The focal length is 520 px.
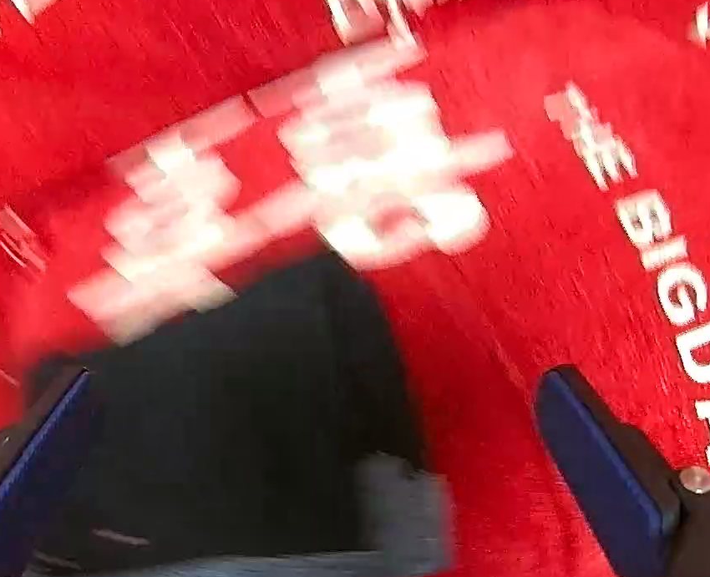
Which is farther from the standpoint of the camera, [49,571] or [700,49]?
[700,49]

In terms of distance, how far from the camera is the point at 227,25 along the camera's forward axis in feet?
1.444

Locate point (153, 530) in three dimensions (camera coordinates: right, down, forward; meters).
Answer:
(-0.107, 0.137, 0.245)

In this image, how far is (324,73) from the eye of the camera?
513 mm

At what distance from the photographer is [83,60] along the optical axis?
1.408ft

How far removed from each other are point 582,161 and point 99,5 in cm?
45.8

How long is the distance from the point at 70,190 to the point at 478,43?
48.6cm

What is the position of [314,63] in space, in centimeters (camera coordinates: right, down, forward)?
(-4.1, -23.6, 50.4)

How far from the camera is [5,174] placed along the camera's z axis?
0.496 m

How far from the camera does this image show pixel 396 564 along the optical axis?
0.214 m

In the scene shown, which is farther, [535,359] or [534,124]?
[534,124]

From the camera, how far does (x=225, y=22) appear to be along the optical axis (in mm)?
437

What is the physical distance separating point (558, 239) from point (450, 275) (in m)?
0.074

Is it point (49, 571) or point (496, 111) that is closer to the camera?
point (49, 571)

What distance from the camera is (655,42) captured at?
395mm

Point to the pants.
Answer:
[247,432]

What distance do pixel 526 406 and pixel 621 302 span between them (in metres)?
0.084

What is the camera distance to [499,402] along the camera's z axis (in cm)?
27.6
